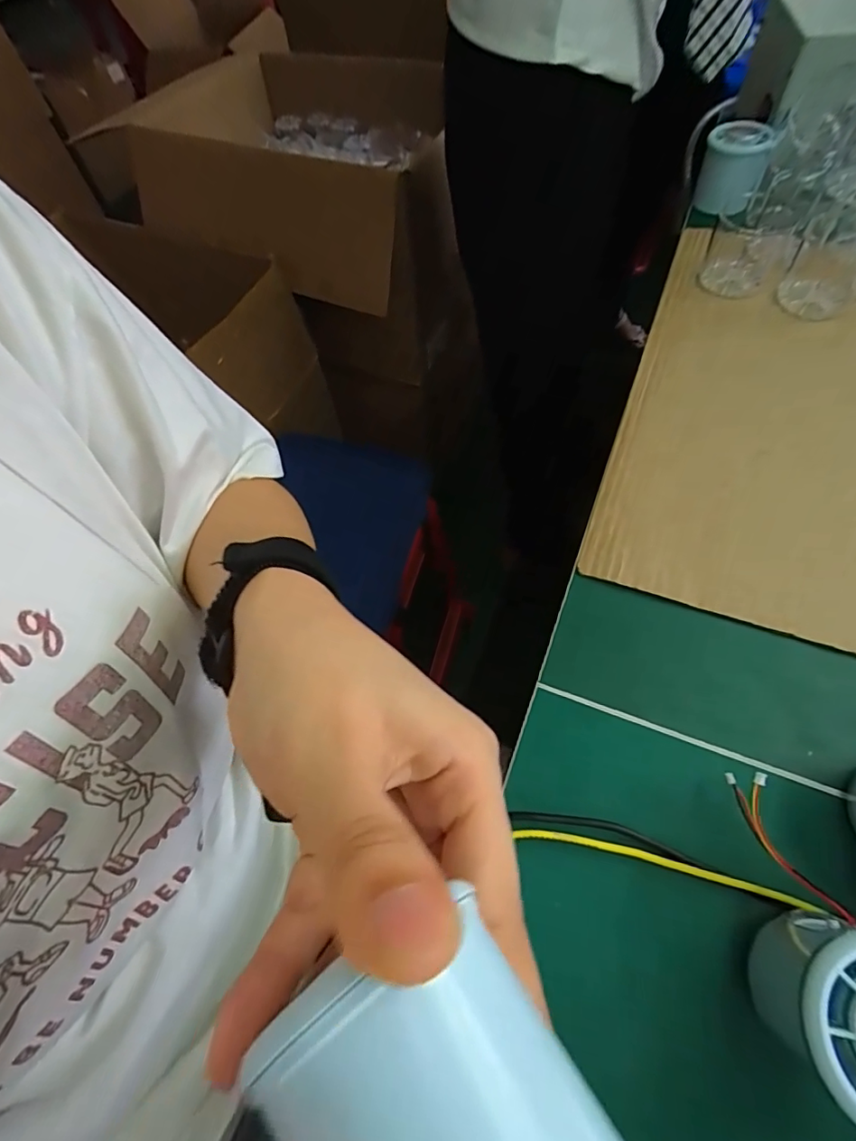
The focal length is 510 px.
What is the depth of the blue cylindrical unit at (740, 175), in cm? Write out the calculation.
Endpoints: (746, 120), (718, 218)
True size ~ 10.4 cm
Apparent size = sqrt((746 - 718)**2 + (218 - 120)**2) = 102 px
Depth = focal length * true size / apparent size = 510 * 10.4 / 102 = 52.0 cm
